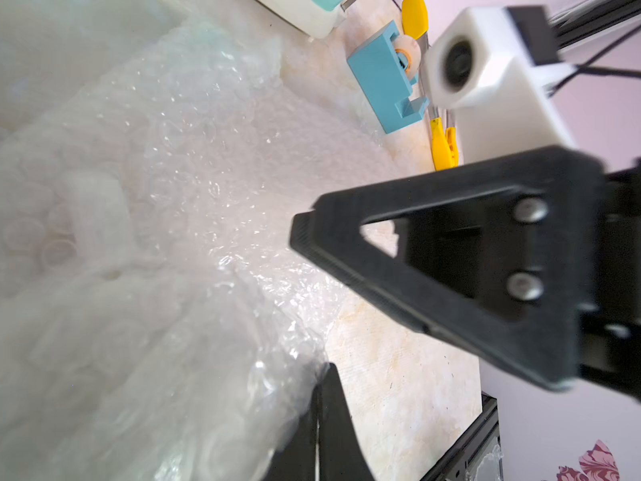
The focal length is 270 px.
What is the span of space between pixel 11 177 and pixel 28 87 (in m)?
0.049

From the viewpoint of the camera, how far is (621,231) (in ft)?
0.271

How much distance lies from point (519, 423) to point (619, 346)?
0.720m

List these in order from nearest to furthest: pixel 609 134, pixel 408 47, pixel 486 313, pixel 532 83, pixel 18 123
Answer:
pixel 486 313 < pixel 532 83 < pixel 18 123 < pixel 408 47 < pixel 609 134

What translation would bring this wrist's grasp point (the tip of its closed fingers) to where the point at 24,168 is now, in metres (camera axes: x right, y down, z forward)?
(-0.150, -0.083, 0.035)

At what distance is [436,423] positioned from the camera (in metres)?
0.445

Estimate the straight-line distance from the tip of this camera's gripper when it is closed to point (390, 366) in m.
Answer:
0.304

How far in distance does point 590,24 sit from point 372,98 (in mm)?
569

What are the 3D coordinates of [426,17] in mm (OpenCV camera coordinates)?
(179, -356, 454)

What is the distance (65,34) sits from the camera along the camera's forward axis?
0.493ft

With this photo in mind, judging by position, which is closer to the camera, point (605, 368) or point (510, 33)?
point (605, 368)

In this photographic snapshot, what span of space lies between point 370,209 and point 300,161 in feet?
0.688

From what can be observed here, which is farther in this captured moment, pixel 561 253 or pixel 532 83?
pixel 532 83

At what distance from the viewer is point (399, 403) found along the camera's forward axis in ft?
1.222

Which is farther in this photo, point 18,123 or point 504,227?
point 18,123

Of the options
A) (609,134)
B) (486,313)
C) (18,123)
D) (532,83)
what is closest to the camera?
(486,313)

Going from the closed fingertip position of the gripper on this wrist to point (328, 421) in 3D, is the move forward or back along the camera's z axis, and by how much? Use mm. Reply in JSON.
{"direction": "back", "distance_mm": 27}

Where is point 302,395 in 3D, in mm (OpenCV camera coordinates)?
(-5, 42, 78)

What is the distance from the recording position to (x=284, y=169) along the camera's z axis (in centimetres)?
26.0

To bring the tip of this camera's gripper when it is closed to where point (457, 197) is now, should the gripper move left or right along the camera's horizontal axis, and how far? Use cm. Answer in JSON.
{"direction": "right", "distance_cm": 4.5}

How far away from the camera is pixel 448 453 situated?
460mm

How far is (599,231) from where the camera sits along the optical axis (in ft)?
0.279

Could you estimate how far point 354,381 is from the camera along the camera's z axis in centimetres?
31.3

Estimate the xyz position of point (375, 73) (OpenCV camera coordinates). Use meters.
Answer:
(0.070, -0.201, 0.344)

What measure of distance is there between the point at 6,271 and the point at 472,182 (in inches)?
8.01

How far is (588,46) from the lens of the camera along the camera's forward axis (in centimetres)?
57.6

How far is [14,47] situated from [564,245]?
260 mm
